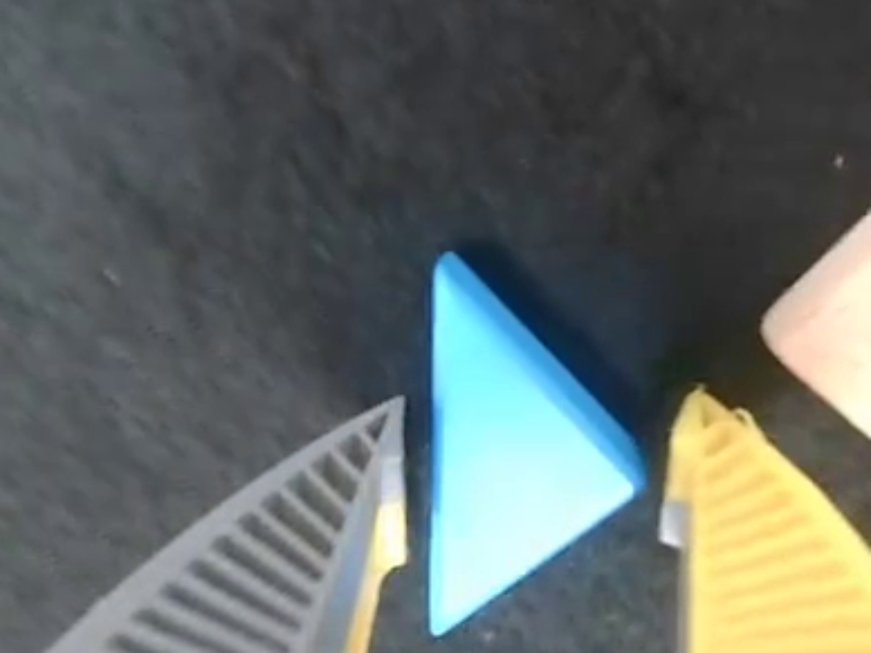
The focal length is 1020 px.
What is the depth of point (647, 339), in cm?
10.6
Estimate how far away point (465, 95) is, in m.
0.100
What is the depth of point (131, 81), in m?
0.104
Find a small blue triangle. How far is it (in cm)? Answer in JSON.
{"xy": [524, 447], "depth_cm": 10.4}
